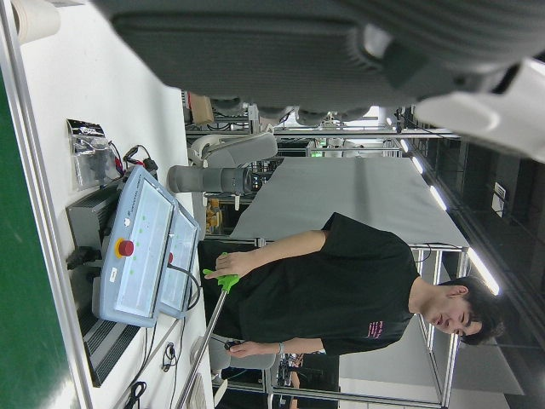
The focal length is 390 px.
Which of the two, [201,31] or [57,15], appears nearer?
[201,31]

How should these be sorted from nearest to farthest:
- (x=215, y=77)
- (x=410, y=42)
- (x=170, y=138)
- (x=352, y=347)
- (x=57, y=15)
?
(x=410, y=42) < (x=215, y=77) < (x=57, y=15) < (x=170, y=138) < (x=352, y=347)

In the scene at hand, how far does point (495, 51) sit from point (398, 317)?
141.8 cm

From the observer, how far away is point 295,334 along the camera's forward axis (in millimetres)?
1402

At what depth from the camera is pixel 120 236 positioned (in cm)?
73.0

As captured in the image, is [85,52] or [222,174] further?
[222,174]

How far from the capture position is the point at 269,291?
1.39 metres

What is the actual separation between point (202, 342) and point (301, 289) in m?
0.39

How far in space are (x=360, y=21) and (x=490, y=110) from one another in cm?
4.2

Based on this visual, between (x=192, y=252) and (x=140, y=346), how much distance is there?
29.2cm

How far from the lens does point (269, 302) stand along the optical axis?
139.2cm

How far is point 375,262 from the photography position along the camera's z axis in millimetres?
1346

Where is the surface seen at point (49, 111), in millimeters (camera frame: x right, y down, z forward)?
(-387, -158, 678)

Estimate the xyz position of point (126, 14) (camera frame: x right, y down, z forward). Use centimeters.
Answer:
(-3.3, -4.2, 8.7)

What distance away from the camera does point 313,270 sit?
1.38 metres

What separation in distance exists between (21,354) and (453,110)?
310 millimetres

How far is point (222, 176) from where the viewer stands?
1.19 metres

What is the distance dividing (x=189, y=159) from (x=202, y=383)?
0.82m

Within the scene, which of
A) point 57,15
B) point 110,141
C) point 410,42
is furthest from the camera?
point 110,141

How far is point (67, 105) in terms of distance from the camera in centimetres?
72.2

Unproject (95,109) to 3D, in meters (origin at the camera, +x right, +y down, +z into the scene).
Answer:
(-0.363, -0.190, 0.802)

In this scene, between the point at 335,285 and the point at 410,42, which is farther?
the point at 335,285

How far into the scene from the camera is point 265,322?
1392 mm
